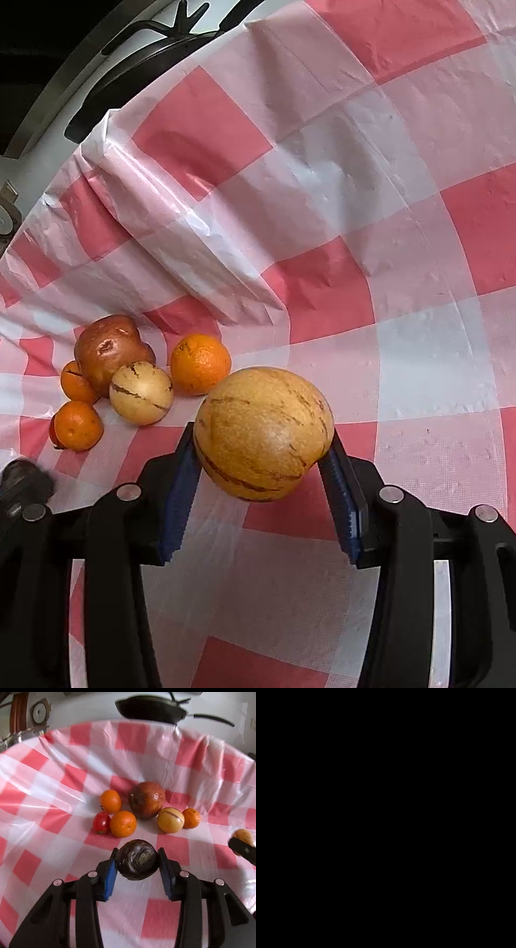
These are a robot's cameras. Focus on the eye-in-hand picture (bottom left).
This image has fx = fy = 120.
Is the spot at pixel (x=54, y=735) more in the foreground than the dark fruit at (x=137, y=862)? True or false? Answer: False.
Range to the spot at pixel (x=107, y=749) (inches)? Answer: That's 7.9 in.
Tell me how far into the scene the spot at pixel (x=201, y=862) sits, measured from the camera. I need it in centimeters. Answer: It's about 15.9 cm away.
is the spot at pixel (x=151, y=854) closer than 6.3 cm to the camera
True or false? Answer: False.
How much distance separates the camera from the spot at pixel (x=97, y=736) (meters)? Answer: I'd estimate 0.186 m.
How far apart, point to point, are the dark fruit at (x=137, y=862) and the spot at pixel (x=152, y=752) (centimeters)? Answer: Best guess: 17.7 cm.
